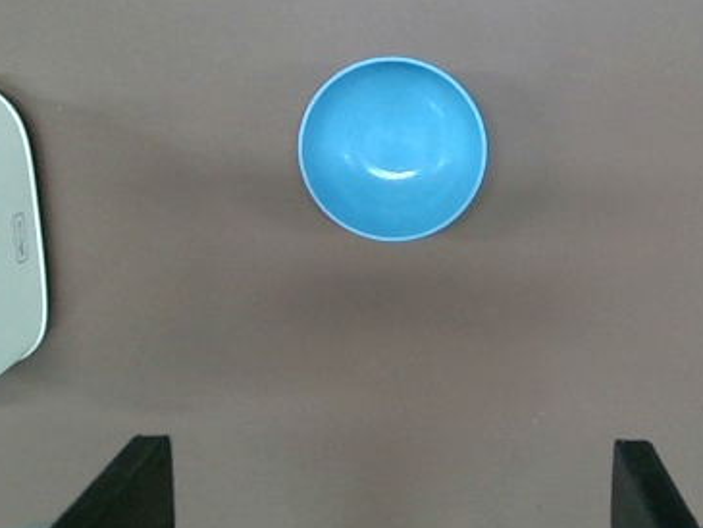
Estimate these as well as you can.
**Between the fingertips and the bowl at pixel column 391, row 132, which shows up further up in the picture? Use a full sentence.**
In the picture, the bowl at pixel column 391, row 132 appears further up.

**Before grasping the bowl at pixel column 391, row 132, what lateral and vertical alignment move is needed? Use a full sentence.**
Aligning the claw with the bowl at pixel column 391, row 132 in the gripper frame takes 1.2 inches to the left and 2.3 inches up.

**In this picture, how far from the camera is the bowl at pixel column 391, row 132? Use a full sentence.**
Relative to the camera, the bowl at pixel column 391, row 132 sits at a depth of 22.6 inches.

